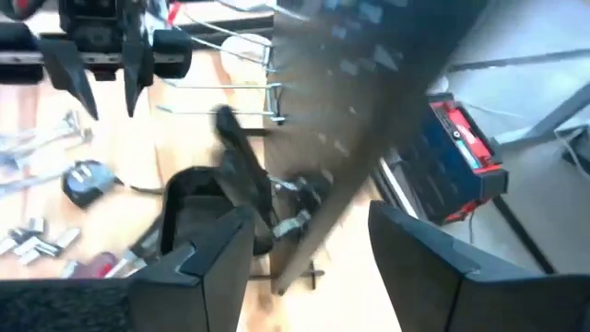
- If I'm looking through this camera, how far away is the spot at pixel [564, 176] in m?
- 1.76 m
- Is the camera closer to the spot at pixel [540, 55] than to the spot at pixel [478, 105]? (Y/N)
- N
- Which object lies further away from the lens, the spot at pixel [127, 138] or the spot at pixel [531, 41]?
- the spot at pixel [531, 41]
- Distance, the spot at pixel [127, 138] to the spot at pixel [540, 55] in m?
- 2.95 m
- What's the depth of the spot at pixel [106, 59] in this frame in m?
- 0.31 m
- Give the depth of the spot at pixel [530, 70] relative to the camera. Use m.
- 2.18 m
